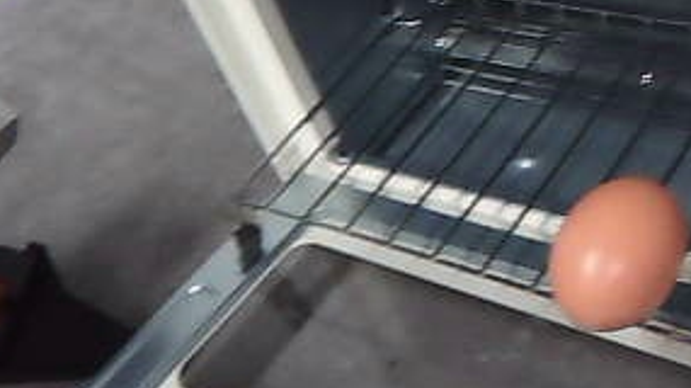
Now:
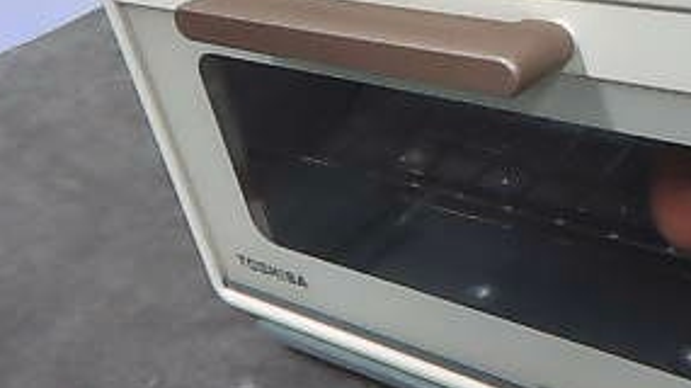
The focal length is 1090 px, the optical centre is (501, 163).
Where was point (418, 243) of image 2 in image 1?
[460, 124]
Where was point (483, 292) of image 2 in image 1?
[525, 164]
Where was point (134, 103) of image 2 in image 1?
out of view
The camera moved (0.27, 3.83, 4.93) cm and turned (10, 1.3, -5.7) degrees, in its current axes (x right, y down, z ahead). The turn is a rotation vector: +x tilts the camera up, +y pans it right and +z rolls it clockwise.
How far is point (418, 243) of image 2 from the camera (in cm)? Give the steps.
Match in image 1: (460, 124)
Lens distortion: small
Corrected for the turn = (460, 124) rotated by (-10, -1.3, 5.7) degrees = (429, 310)
Disparity in y = 310 - 243 = 67 px
Pixels from centre = 310 - 163 = 147 px
Depth = (focal length × move down - pixels from centre × move ahead) / disparity = (1090 × 3.83 - 147 × 4.93) / 67 = (4174.7 - 724.71) / 67 = 3449.99 / 67 = 51.5 cm
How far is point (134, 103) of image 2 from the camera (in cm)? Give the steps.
Match in image 1: out of view, so can't triangulate
Estimated depth ≈ 76.6 cm
